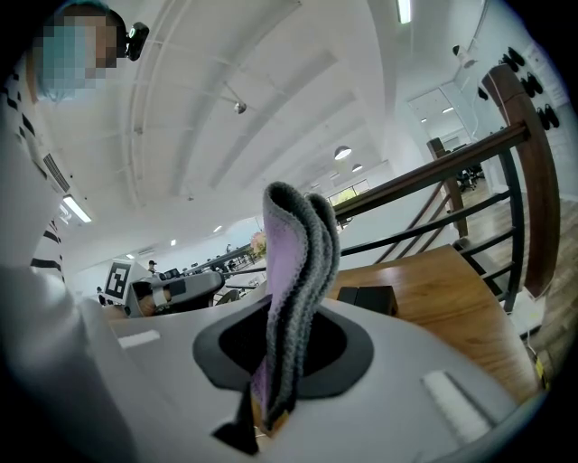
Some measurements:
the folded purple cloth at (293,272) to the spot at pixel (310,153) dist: 5.68 m
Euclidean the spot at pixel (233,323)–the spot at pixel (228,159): 4.89 m
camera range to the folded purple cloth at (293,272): 0.08 m
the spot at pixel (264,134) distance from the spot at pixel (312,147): 1.93 m
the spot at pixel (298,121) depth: 3.40 m
